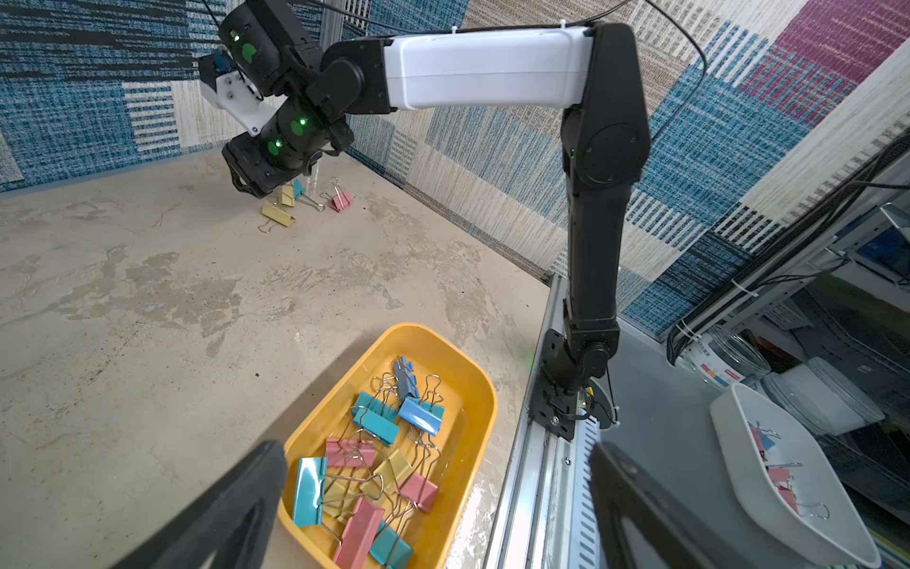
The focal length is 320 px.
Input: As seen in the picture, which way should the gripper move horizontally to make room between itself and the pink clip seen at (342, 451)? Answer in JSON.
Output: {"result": "right"}
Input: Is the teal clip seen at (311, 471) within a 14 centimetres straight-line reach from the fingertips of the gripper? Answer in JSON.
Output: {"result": false}
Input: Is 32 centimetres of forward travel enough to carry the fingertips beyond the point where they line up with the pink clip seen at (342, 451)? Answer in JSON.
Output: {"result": true}
